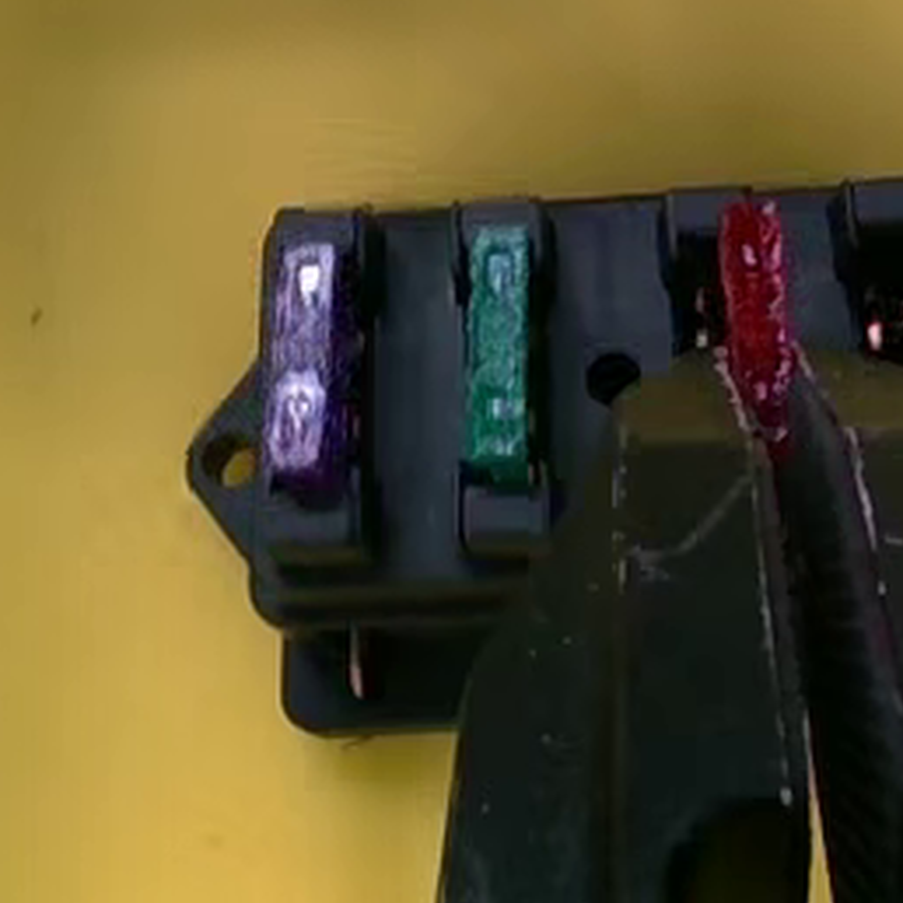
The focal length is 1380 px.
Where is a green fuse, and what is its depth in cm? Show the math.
Location: (495, 425)
Endpoints: (498, 225), (498, 488)
Size in the image = 488 - 225 = 263 px
True size ≈ 2.4 cm
Depth = focal length × true size / size in the image = 1380 × 2.4 / 263 = 12.6 cm
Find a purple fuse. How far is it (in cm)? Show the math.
Location: (309, 337)
Endpoints: (304, 498), (312, 243)
Size in the image = √((312 - 304)² + (498 - 243)²) = 255 px
True size ≈ 2.3 cm
Depth = focal length × true size / size in the image = 1380 × 2.3 / 255 = 12.4 cm
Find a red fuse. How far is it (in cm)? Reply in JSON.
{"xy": [754, 253], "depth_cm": 10.6}
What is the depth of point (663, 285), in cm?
12.9
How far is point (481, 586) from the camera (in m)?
0.120
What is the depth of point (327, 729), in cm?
12.5
